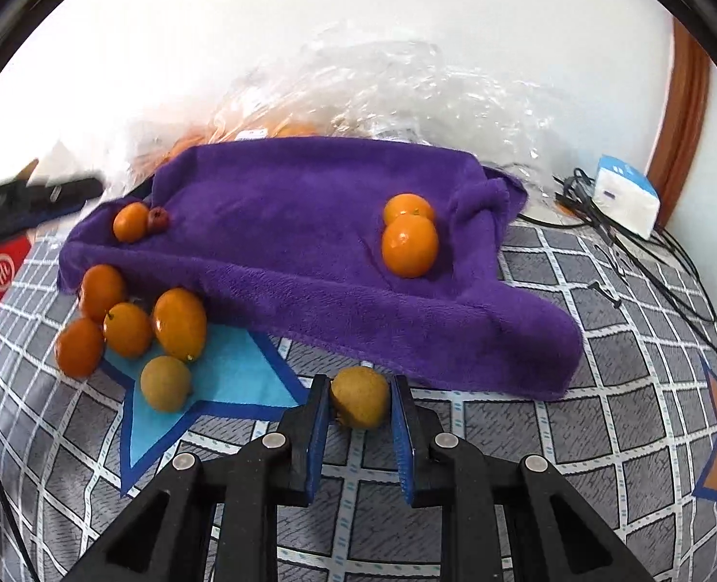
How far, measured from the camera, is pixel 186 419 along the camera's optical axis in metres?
0.117

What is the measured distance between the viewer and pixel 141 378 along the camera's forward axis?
0.111 m

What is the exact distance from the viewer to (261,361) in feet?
0.460

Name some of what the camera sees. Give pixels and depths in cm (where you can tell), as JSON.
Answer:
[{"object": "orange", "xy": [130, 221], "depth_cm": 20.3}, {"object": "purple towel", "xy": [282, 230], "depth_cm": 21.1}, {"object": "grey checked cloth", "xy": [596, 439], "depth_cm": 9.6}, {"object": "red packet", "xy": [0, 269]}, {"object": "yellow-brown fruit", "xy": [358, 402], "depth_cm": 10.0}, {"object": "small red fruit", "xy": [157, 220], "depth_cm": 21.2}]

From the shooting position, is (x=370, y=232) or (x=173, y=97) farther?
(x=173, y=97)

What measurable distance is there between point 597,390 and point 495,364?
7.1 cm

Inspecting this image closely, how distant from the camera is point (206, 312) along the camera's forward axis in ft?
0.494

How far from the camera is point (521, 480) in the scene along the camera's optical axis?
0.178ft

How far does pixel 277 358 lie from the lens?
5.56 inches

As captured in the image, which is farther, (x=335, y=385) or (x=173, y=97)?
(x=173, y=97)

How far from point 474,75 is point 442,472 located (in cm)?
36.9

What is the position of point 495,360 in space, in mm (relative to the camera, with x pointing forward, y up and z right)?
(116, -29, 59)

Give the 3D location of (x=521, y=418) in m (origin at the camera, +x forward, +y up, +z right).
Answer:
(0.112, -0.057, 0.074)

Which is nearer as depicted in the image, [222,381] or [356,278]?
[222,381]

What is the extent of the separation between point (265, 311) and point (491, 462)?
4.52 inches

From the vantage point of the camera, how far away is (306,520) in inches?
3.46

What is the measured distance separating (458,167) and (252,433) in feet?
0.831

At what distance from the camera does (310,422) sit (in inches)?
3.19
